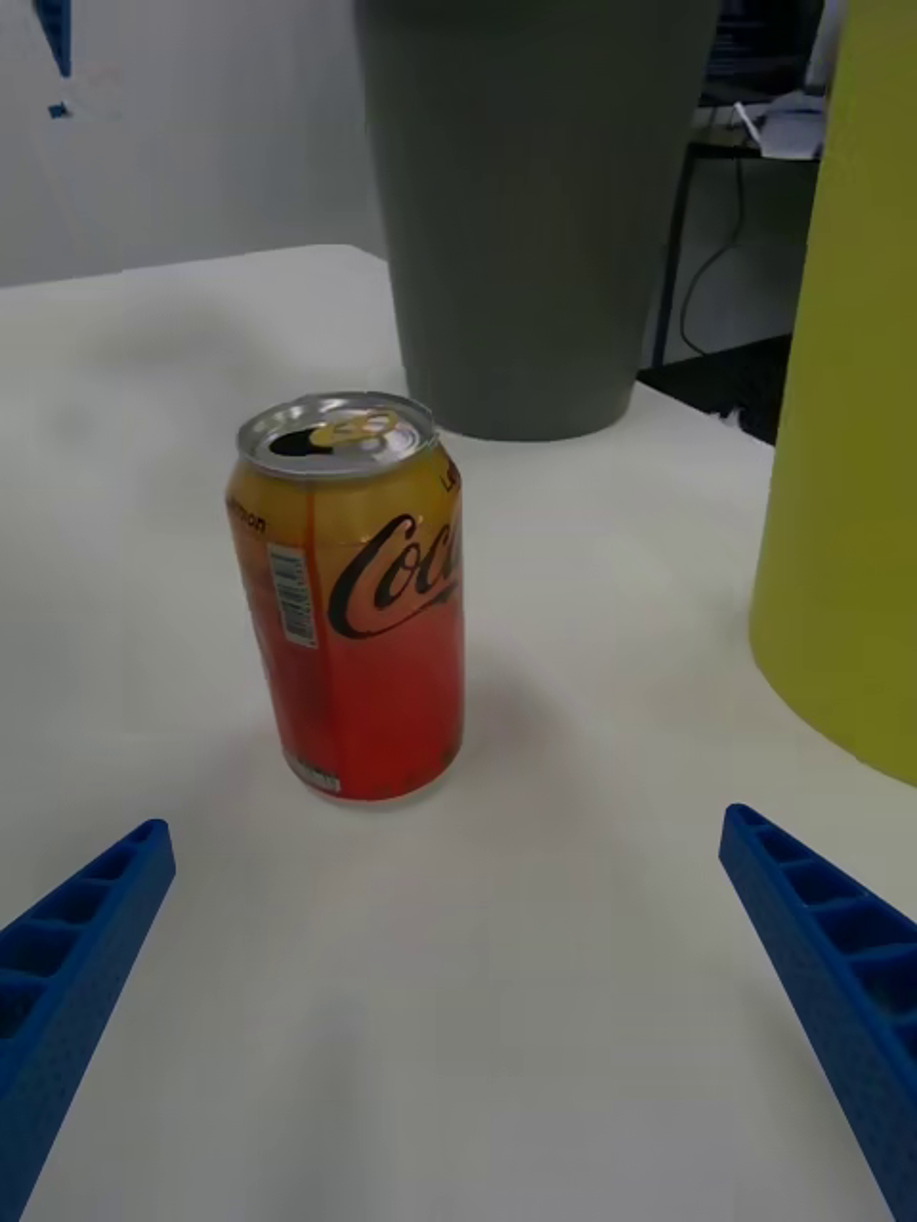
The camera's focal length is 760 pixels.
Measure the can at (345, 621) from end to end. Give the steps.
Physical span ≈ 12.8 cm
Opposite edges: (342, 394), (348, 801)
Span in pixels = √((348 − 342)² + (801 − 394)²) = 407 px
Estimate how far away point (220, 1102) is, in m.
0.180
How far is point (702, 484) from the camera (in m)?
0.436
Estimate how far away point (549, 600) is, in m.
0.350
